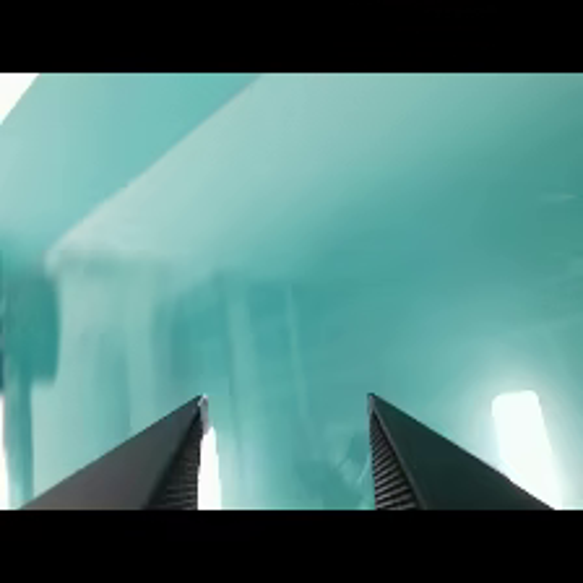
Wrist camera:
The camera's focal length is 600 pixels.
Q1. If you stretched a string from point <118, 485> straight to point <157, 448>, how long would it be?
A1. 18 millimeters

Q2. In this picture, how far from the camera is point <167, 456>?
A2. 125 millimeters

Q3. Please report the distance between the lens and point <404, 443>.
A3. 139 millimeters

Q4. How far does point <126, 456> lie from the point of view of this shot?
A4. 125 millimeters

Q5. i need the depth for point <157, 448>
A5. 128 millimeters

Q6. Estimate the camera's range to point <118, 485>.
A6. 110 millimeters

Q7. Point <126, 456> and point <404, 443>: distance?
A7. 64 millimeters

